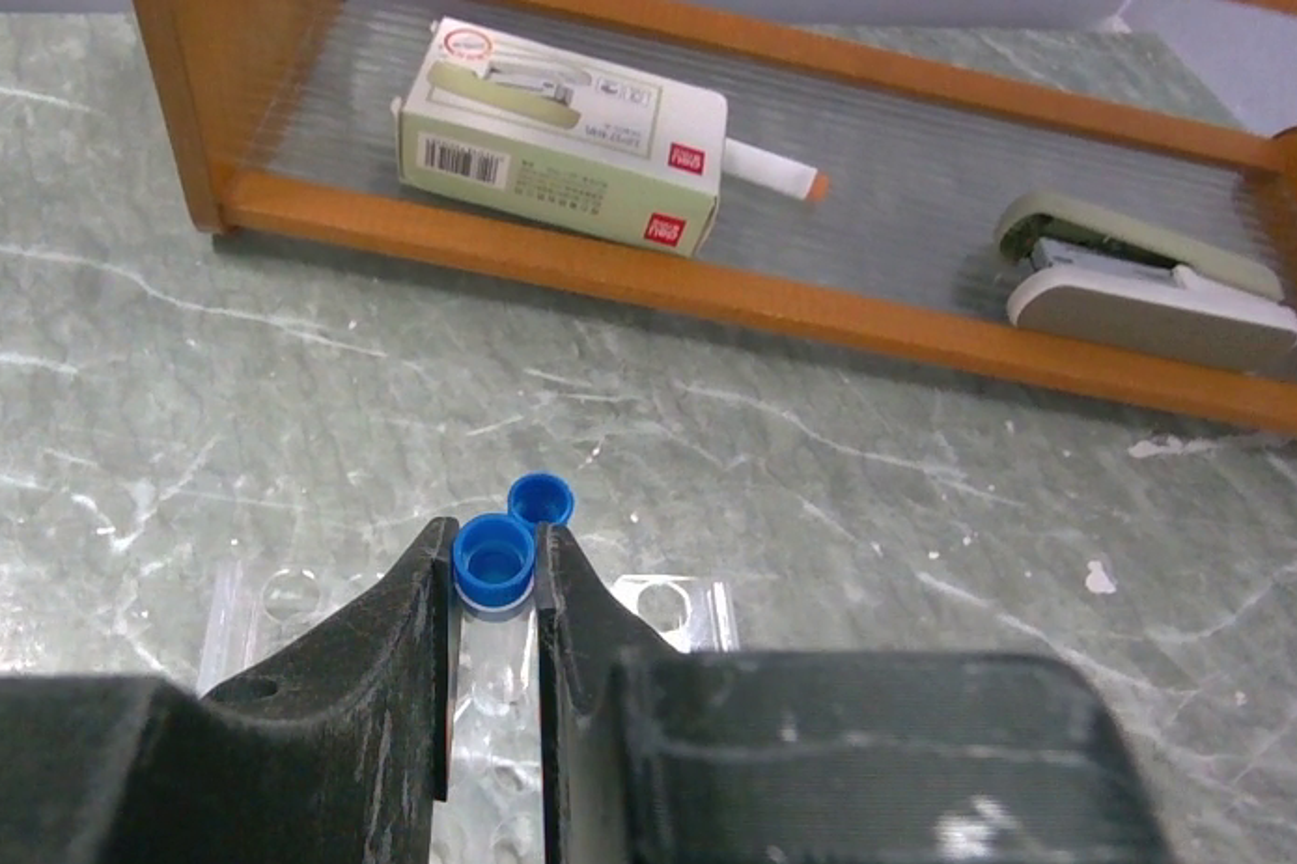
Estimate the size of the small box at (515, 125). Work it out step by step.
Actual span ~ 11.0 cm
Endpoints: (406, 95), (719, 182)
Span in pixels = sqrt((719 - 406)**2 + (182 - 95)**2) = 325 px
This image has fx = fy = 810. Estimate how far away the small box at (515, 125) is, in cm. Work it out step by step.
Depth = focal length * actual span / span in pixels = 810 * 11.0 / 325 = 27.4 cm
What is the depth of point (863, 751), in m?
0.032
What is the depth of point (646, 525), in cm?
26.3
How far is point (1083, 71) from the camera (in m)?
0.460
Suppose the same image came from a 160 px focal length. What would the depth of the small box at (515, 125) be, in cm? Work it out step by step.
Depth = focal length * actual span / span in pixels = 160 * 11.0 / 325 = 5.4 cm
